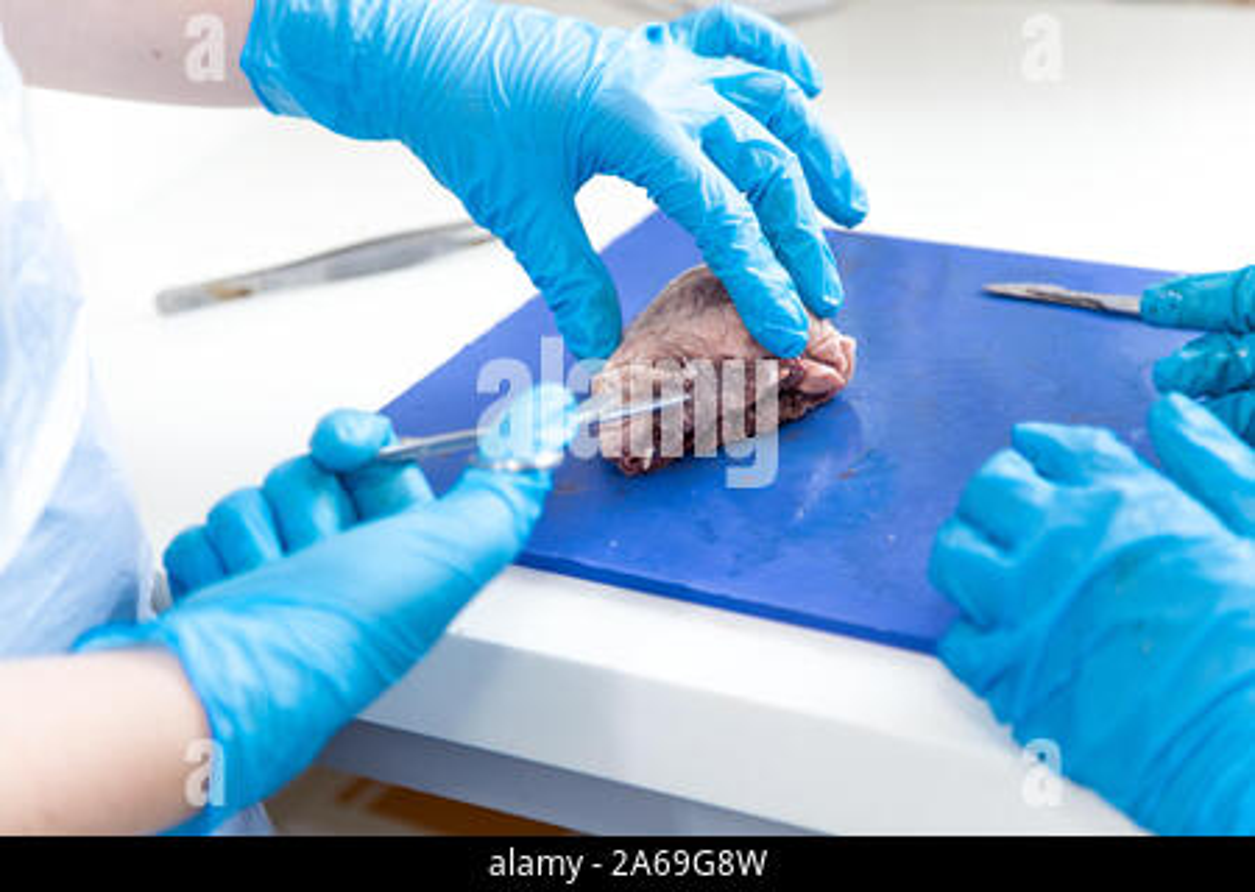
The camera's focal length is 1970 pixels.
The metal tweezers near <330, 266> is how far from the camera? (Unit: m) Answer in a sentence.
Along the camera's viewing axis, the metal tweezers near <330, 266> is 0.91 meters out.
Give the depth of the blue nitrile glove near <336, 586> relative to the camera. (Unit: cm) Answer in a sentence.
In this image, the depth of the blue nitrile glove near <336, 586> is roughly 61 centimeters.
